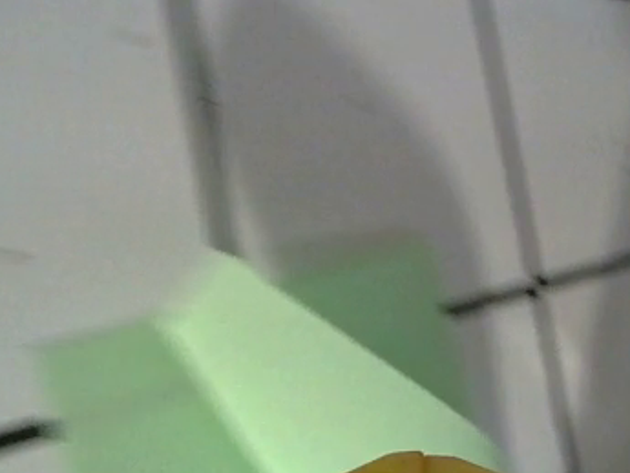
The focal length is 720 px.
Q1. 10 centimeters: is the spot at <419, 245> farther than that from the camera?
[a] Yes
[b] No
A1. a

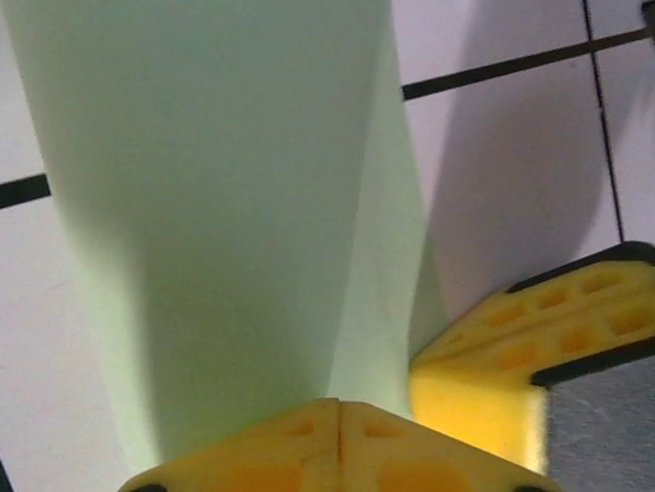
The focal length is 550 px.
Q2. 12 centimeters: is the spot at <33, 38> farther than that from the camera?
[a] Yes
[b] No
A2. b

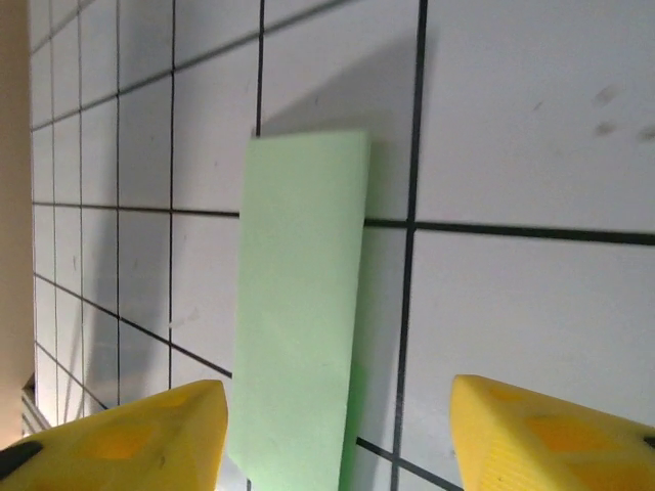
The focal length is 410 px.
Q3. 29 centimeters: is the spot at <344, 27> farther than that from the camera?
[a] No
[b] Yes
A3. a

